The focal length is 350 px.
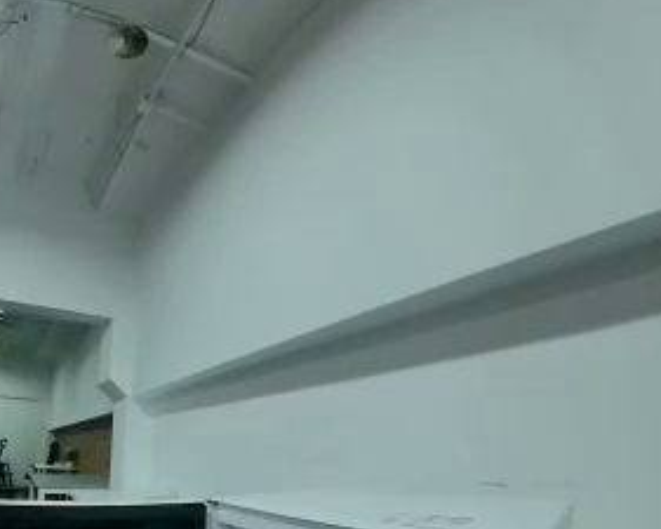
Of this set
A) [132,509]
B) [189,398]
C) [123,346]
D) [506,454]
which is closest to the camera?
[132,509]

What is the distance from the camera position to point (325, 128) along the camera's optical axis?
1.412 m

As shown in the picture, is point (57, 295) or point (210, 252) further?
point (57, 295)

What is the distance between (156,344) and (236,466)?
3.278 feet

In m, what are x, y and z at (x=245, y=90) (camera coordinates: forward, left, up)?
(1.944, 0.389, 0.950)

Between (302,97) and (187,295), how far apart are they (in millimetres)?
1101

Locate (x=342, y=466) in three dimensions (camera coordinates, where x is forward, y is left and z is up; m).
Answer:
(1.062, -0.076, -0.634)

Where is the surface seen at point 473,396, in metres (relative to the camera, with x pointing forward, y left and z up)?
(0.915, -0.384, -0.309)

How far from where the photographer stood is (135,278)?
2.518 meters

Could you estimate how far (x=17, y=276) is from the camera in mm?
1841

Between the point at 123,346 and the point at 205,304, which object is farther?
the point at 123,346

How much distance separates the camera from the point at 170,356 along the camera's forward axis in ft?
5.871

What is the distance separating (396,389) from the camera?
1.057 metres

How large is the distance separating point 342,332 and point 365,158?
55.7 centimetres

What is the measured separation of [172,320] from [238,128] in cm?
110.5

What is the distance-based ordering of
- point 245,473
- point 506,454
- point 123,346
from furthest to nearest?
point 123,346 → point 245,473 → point 506,454

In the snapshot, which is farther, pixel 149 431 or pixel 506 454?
pixel 149 431

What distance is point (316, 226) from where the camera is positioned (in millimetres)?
1302

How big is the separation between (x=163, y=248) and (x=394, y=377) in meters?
1.768

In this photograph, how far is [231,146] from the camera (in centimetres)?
189.9

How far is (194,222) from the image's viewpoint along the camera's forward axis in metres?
1.983

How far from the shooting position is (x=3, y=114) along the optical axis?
1645 mm

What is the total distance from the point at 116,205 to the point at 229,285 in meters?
1.690
